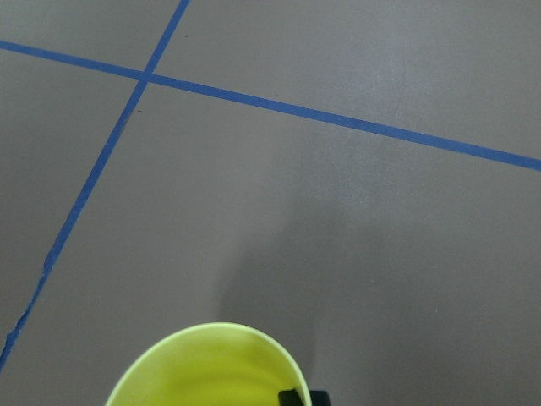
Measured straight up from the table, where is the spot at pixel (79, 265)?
0.0 inches
